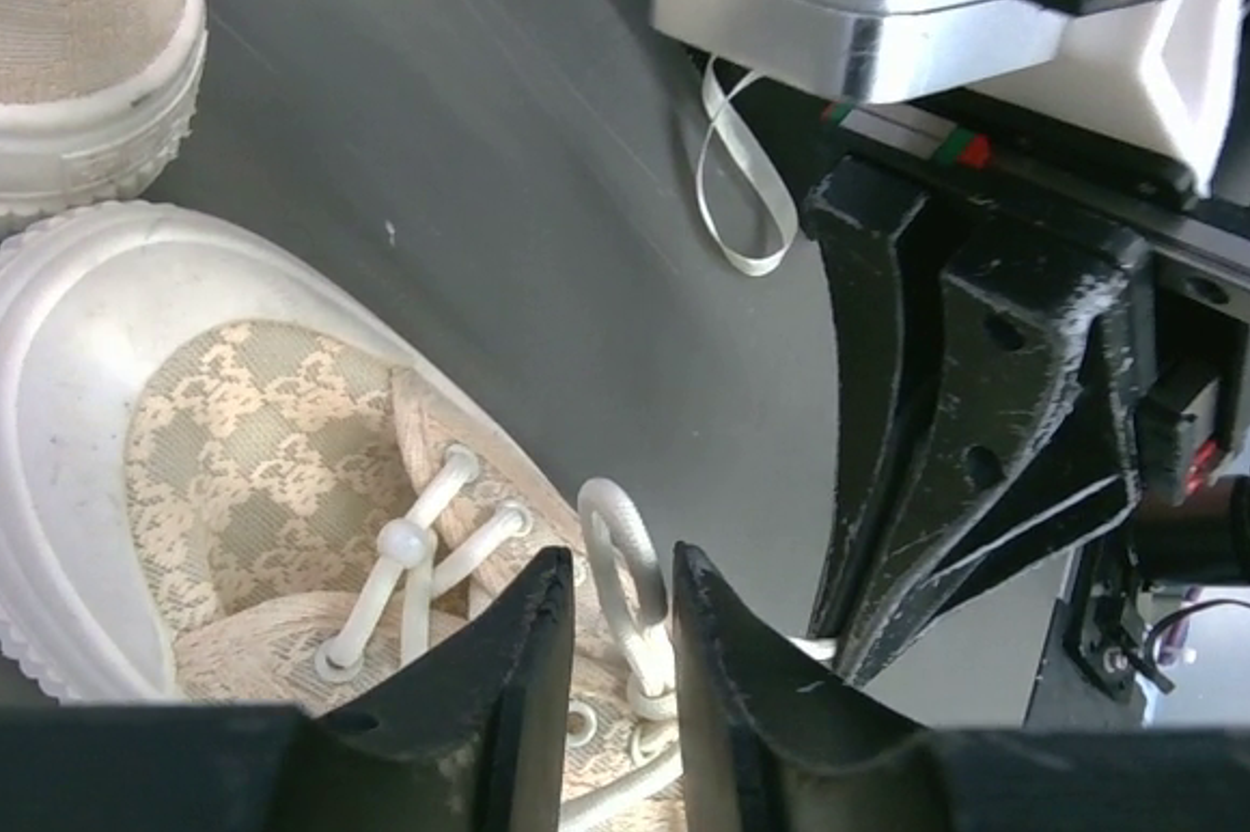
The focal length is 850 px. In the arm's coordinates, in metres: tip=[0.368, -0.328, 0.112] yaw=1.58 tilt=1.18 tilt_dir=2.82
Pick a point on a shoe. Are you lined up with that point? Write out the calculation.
Shoe: pixel (59, 48)
Going straight down, the gripper lands at: (620, 566)
Error right in the image ≈ -0.090 m
Error up in the image ≈ 0.079 m
Image right, in the arm's axes = (cos(yaw), sin(yaw)) = (cos(1.58), sin(1.58)) = (-0.009, 1.000)
Image up, in the arm's axes = (-sin(yaw), cos(yaw)) = (-1.000, -0.009)
Move = error right × image right + error up × image up = -0.090 × (-0.009, 1.000) + 0.079 × (-1.000, -0.009) = (-0.078, -0.091) m
Target = tip + move = (0.368, -0.328) + (-0.078, -0.091) = (0.290, -0.419) m
Distance to move = √((-0.078)² + (-0.091)²) = 0.120 m
Lined up (within 0.02 m)? 0.120 ≥ 0.02, so no
